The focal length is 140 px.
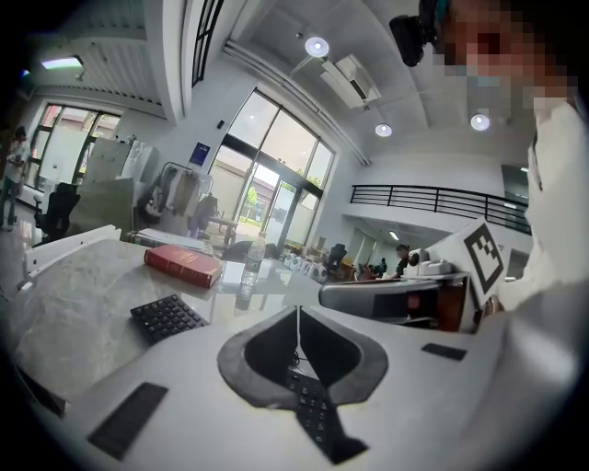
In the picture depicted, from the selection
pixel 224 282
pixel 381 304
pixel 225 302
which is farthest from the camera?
pixel 224 282

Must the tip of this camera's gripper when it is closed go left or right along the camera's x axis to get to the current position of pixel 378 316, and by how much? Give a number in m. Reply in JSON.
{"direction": "right", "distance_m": 0.056}

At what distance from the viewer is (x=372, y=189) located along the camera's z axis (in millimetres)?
4250

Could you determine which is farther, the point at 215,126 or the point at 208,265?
the point at 215,126

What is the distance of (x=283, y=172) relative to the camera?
11.984 ft

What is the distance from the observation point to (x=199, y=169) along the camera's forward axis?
2.34 metres

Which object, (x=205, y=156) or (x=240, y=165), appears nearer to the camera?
(x=205, y=156)

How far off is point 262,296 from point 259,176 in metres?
3.53

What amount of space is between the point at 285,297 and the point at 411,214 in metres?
4.39

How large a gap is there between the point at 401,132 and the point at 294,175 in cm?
375.1

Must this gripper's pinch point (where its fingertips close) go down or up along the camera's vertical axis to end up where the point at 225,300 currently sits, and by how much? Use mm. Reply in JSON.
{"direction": "down", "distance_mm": 149}

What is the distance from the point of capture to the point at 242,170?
10.303 feet

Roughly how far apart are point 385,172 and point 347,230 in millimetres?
2422

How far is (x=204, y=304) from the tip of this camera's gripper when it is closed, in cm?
37.2

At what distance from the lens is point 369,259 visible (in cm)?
560.6

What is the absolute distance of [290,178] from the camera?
3782mm

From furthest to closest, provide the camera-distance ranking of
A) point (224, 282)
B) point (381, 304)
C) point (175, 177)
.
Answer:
point (175, 177) → point (224, 282) → point (381, 304)

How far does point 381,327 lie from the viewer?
6.2 cm

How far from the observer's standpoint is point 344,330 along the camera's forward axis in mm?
64

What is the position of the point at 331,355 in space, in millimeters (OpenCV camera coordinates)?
(22, 72, 68)

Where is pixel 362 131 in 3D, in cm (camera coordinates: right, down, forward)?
(221.3, -356.7, 372.8)

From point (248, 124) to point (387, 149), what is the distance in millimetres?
4570

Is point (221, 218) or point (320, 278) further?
point (320, 278)

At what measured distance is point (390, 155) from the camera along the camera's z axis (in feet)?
12.56

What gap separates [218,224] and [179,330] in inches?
122.08

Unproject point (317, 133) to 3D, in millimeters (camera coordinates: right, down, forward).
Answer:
(691, -3273, 3767)

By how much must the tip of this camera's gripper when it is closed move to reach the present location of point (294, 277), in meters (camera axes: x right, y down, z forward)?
(-0.015, 0.212, 0.784)
